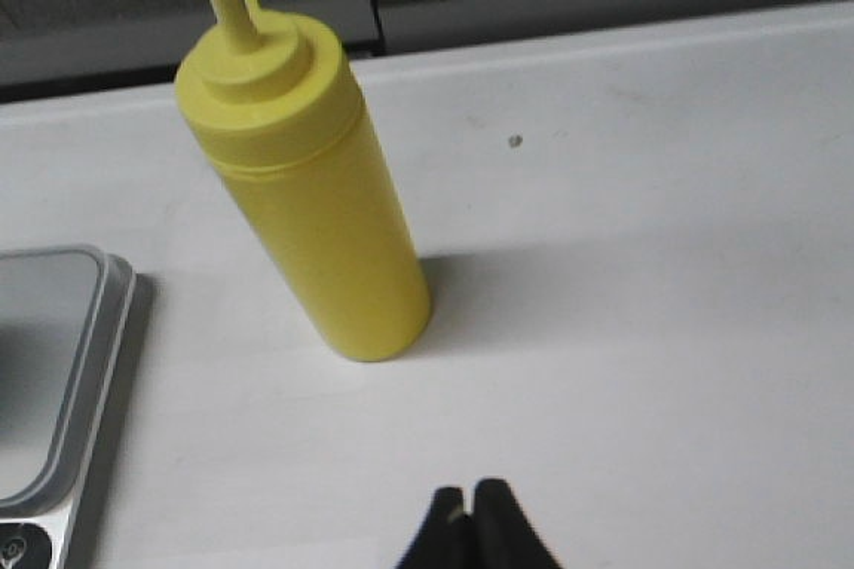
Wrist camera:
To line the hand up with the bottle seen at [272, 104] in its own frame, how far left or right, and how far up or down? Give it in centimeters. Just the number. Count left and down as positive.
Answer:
(6.9, -5.8)
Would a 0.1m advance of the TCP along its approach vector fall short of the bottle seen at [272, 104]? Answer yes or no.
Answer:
Yes.
